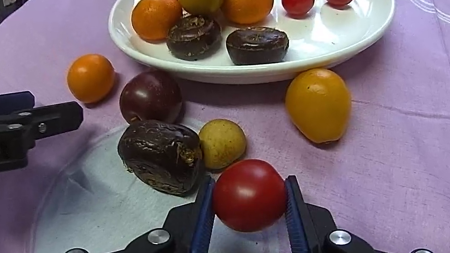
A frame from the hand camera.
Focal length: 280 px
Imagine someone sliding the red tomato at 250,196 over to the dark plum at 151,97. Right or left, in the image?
left
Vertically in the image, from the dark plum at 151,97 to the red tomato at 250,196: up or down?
down
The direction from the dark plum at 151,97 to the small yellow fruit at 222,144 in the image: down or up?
down
